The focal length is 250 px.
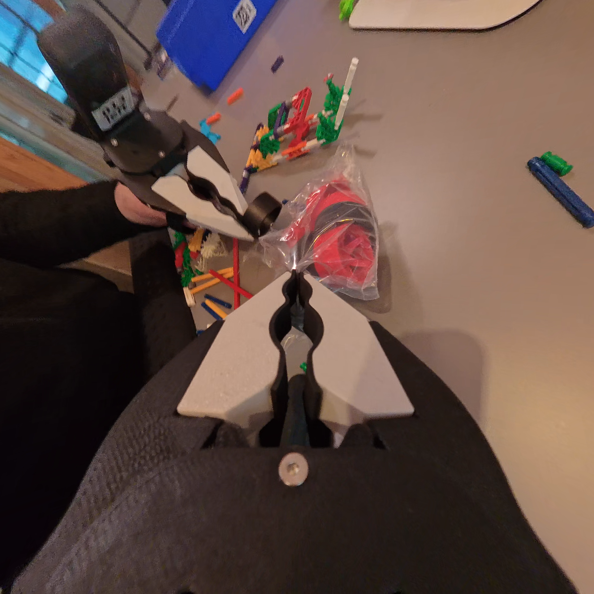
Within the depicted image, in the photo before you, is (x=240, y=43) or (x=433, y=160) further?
(x=240, y=43)

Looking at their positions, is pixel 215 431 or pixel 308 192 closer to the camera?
pixel 215 431

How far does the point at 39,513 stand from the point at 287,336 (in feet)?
0.891

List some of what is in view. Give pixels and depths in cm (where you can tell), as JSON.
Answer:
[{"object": "multicoloured construction-toy build", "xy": [302, 128]}, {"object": "blue box", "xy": [212, 41], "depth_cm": 47.3}, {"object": "clear plastic bag", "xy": [337, 231]}, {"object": "grey worktop", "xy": [450, 128], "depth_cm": 20.0}]

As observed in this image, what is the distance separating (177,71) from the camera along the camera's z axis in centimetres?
127.9

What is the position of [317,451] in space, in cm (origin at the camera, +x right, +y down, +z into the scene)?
(0.4, 3.2, 5.2)

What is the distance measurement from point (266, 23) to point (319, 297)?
635 mm

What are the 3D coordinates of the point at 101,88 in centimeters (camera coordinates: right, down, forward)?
(-14.6, -15.5, 18.6)

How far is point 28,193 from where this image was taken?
1.150 ft

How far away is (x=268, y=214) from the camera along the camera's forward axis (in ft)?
0.740

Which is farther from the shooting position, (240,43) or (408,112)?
(240,43)

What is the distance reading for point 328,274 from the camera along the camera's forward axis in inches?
5.84

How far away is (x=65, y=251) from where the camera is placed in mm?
373

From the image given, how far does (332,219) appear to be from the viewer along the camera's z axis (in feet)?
0.514

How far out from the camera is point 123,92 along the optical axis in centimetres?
20.5

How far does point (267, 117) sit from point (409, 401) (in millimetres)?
433

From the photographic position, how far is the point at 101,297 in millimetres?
351

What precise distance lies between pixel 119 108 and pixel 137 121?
2.1cm
